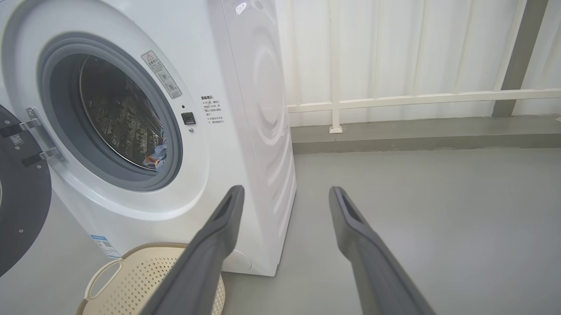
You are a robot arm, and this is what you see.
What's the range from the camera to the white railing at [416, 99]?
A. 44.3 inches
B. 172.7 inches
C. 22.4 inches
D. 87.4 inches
A

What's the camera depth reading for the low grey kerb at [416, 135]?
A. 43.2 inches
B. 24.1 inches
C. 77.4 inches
A

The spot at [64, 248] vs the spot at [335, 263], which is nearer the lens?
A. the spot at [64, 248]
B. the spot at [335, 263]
B

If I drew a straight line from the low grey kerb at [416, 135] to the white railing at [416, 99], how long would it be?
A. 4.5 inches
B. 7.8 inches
B

